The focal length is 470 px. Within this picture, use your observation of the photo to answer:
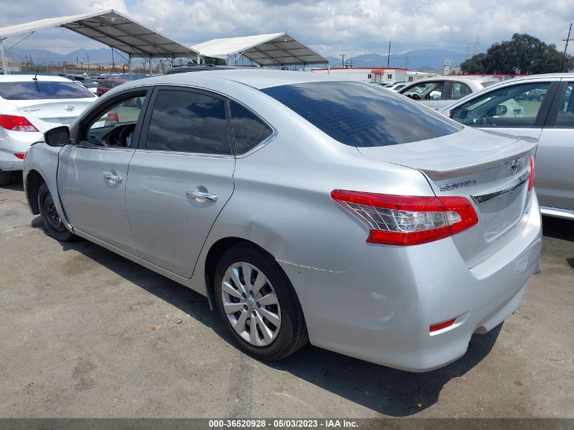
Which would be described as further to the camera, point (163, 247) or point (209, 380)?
point (163, 247)

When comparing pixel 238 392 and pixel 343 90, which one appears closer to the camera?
pixel 238 392

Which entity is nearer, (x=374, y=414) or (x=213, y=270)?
(x=374, y=414)

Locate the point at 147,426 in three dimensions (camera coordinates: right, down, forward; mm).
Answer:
(-700, 1065, 2365)

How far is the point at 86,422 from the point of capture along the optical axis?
239 cm

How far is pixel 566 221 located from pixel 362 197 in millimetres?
4402

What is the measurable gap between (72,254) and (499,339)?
3.82m

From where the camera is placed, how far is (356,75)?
58.6 m

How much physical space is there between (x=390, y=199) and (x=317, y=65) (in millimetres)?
31058

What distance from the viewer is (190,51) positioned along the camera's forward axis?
81.9ft

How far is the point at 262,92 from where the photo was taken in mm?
2818

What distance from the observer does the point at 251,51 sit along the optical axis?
28060 millimetres

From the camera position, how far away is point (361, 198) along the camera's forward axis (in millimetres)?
2151

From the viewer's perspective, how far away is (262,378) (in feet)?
8.89

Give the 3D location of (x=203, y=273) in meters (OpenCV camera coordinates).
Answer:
(-0.54, 0.38, 3.02)

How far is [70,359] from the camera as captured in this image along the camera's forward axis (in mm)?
2903

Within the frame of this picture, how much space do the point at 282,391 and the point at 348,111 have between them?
1657 millimetres

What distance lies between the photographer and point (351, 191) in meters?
2.19

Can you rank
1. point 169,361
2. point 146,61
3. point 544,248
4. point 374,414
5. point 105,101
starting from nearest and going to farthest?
point 374,414
point 169,361
point 105,101
point 544,248
point 146,61

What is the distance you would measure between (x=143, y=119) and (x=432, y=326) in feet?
8.08

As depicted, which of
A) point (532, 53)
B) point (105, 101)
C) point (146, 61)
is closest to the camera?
point (105, 101)

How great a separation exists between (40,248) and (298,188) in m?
3.55

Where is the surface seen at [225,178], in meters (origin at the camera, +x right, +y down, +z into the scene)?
(-0.36, -0.21, 2.73)
